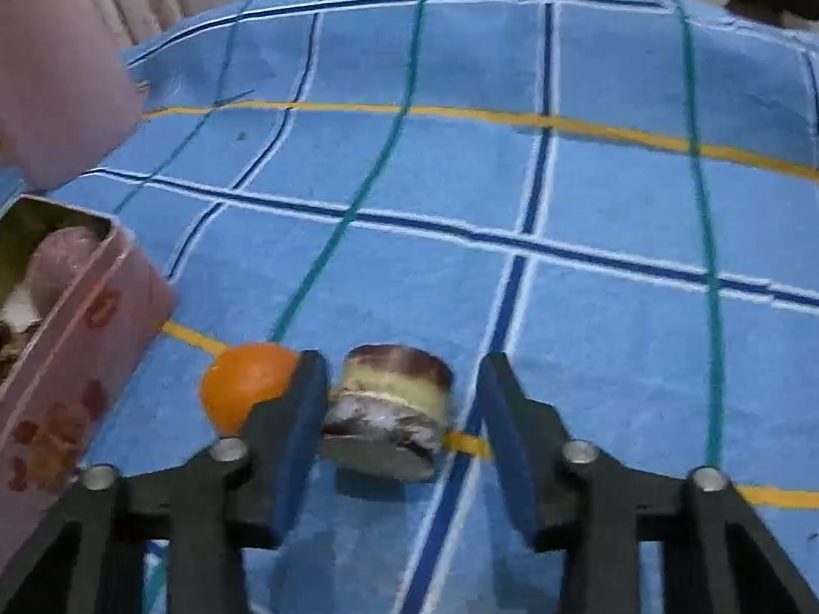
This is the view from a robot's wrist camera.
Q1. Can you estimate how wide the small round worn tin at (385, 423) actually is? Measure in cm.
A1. 3.0 cm.

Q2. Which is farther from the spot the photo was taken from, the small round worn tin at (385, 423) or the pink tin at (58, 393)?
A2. The pink tin.

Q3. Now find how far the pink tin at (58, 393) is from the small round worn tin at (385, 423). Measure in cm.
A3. 13.0 cm.

